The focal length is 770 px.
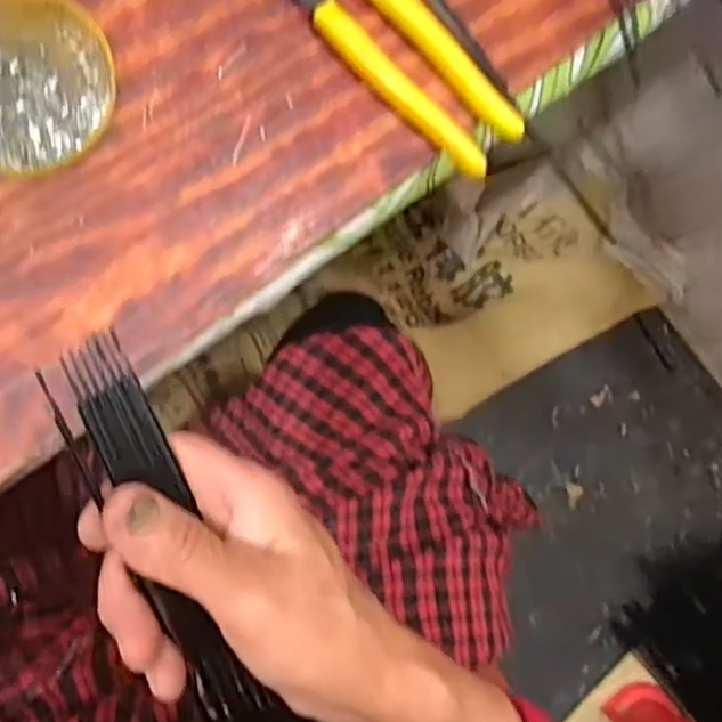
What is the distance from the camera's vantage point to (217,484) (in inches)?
10.76

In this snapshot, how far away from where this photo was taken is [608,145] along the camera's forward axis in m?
1.077

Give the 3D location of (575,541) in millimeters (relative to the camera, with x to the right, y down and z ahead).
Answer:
(311, 269, 1181)

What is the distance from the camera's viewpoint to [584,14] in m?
0.404

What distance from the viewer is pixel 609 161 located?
3.574 feet

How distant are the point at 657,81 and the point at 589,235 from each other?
0.205 meters

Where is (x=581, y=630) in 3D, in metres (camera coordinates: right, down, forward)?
(0.316, 0.396, 1.162)

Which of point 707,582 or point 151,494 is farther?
point 707,582

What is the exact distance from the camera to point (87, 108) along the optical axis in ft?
1.140

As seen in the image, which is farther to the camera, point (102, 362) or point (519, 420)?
point (519, 420)

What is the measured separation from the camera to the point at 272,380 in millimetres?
598

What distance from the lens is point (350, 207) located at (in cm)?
37.4

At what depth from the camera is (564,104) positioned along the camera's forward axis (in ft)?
3.520

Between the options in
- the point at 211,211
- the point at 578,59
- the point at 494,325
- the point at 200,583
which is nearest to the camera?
the point at 200,583

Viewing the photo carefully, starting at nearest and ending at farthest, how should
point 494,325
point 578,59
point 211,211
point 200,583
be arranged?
point 200,583 → point 211,211 → point 578,59 → point 494,325

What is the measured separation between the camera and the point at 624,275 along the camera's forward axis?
3.796 feet

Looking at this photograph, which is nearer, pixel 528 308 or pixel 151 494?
pixel 151 494

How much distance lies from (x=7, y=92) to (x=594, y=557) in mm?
1061

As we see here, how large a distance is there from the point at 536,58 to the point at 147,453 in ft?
0.882

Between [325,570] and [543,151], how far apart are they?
96.8 centimetres

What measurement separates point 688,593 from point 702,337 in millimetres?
362

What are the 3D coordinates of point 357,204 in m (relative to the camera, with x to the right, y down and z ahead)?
(-0.003, -0.074, 0.375)
